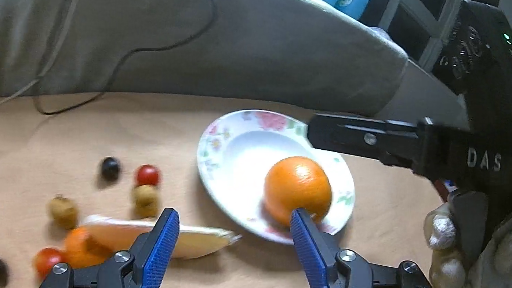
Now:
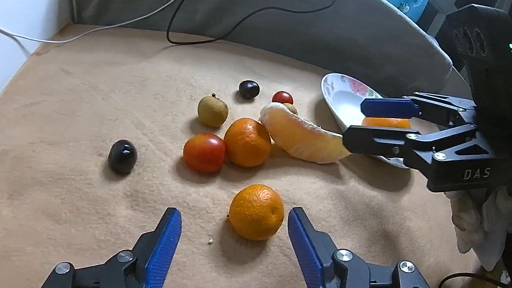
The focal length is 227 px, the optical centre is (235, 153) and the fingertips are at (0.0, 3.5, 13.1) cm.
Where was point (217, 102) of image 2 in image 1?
[60, 206]
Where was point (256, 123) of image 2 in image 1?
[87, 236]
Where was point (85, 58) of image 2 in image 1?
out of view
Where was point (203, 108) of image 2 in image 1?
[51, 213]
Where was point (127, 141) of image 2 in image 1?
out of view
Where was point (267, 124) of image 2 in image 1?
[96, 238]
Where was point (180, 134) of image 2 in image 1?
[41, 239]
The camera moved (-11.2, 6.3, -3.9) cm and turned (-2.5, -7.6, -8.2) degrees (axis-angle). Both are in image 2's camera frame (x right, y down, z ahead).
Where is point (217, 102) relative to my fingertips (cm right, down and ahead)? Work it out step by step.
Match in image 1: (60, 206)
Lens distortion: too large to triangulate
Estimated depth ≈ 19.9 cm
Right of the camera = (x - centre x) · depth / focal length = (217 - 235) · 19.9 / 227 = -1.6 cm
Down from the camera = (y - centre y) · depth / focal length = (102 - 153) · 19.9 / 227 = -4.5 cm
From the fingertips = (right, down, depth) - fingertips = (-1.6, -4.5, 19.9) - (0.0, 3.5, 13.1) = (-1.6, -8.0, 6.8) cm
Between the fingers? no
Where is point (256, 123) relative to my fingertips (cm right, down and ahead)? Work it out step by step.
Match in image 1: (87, 236)
Lens distortion: too large to triangulate
Estimated depth ≈ 18.2 cm
Right of the camera = (x - centre x) · depth / focal length = (256 - 235) · 18.2 / 227 = 1.7 cm
Down from the camera = (y - centre y) · depth / focal length = (123 - 153) · 18.2 / 227 = -2.4 cm
From the fingertips = (right, down, depth) - fingertips = (1.7, -2.4, 18.2) - (0.0, 3.5, 13.1) = (1.7, -5.9, 5.1) cm
Between the fingers? no
